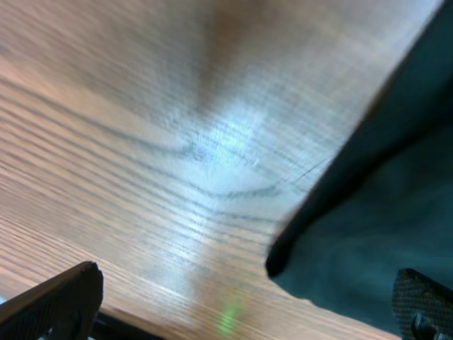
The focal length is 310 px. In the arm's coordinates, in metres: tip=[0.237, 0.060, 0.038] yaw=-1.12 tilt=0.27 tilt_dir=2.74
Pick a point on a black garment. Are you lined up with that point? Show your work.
Black garment: pixel (427, 203)
Spot straight below the gripper: (269, 187)
Error right in the image: about 0.062 m
Error up in the image: about 0.004 m
Image right, in the arm's axes = (cos(yaw), sin(yaw)) = (cos(-1.12), sin(-1.12)) = (0.436, -0.900)
Image up, in the arm's axes = (-sin(yaw), cos(yaw)) = (0.900, 0.436)
Move = error right * image right + error up * image up = 0.062 * (0.436, -0.900) + 0.004 * (0.900, 0.436) = (0.031, -0.054) m
Goal = tip + move = (0.237, 0.060) + (0.031, -0.054) = (0.268, 0.006) m
Length of the move = sqrt(0.031^2 + (-0.054)^2) = 0.062 m
Lined up (within 0.02 m)? 0.062 >= 0.02, so no
